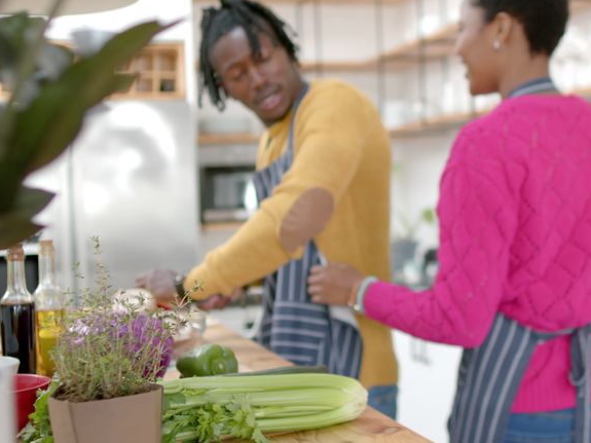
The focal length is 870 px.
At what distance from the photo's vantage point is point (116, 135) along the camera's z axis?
467 centimetres

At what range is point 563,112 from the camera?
145cm

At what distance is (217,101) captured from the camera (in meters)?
2.19

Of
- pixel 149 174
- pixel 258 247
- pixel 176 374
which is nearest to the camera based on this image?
pixel 176 374

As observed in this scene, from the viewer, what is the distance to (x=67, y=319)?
86 cm

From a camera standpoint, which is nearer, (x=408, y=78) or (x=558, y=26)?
(x=558, y=26)

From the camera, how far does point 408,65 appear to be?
16.9 ft

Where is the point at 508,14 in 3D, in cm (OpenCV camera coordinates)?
(38, -37, 153)

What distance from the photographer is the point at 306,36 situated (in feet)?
17.4

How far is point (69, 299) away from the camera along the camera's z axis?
0.94 metres

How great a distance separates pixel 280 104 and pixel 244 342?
544mm

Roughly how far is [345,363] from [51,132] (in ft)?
4.81

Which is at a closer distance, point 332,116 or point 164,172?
point 332,116

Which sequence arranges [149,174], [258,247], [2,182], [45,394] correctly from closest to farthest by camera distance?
[2,182]
[45,394]
[258,247]
[149,174]

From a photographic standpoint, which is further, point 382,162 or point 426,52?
point 426,52

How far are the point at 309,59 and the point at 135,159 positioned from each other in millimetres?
1298

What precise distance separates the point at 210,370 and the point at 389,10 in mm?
4602

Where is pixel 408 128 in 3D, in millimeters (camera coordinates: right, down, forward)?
(586, -479, 4498)

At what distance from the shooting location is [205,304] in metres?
1.84

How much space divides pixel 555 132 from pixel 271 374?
67 centimetres

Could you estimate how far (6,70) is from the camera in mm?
448

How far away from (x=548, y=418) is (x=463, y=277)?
29cm

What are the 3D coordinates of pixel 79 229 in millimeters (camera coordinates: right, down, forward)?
(-1109, 42, 4608)
